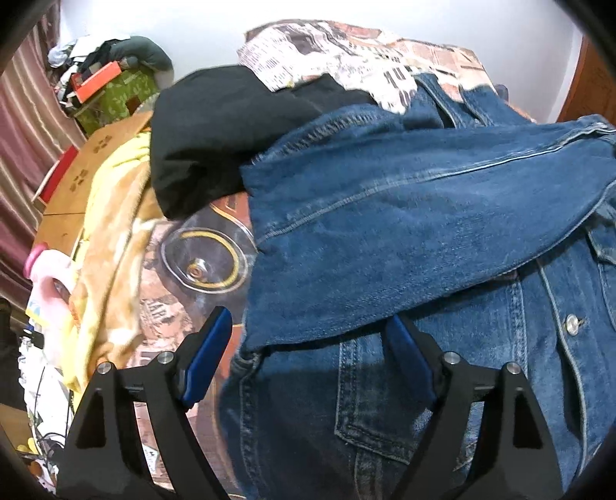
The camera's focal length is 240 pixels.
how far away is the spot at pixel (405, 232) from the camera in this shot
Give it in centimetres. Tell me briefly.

The distance from the camera to the spot at pixel (405, 232) is 13.9 cm.

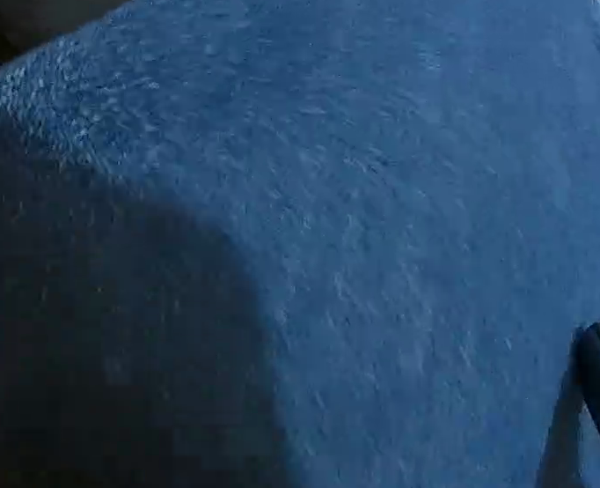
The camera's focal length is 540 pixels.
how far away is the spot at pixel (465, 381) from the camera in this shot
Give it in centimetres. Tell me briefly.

The distance from the camera to the spot at pixel (465, 381) is 8.2 cm.

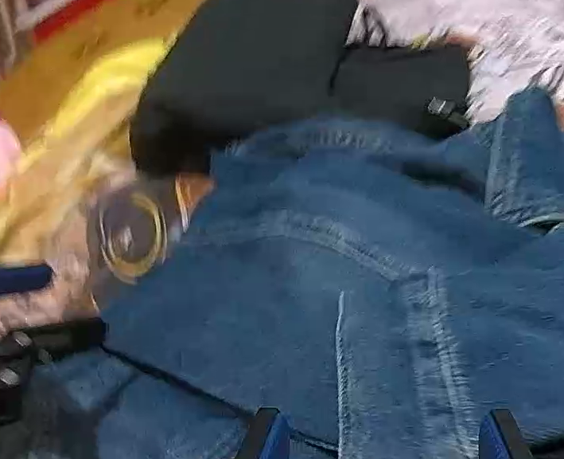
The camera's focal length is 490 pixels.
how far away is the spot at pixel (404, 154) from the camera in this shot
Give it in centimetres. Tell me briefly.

The distance from the camera to the spot at pixel (404, 154) is 28.6 cm.

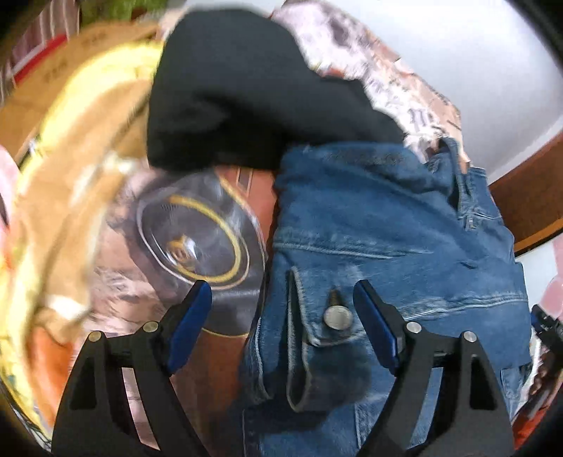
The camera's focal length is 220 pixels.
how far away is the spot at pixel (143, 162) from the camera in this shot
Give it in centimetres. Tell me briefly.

The distance from the camera to the spot at pixel (143, 162) is 15.6 cm.

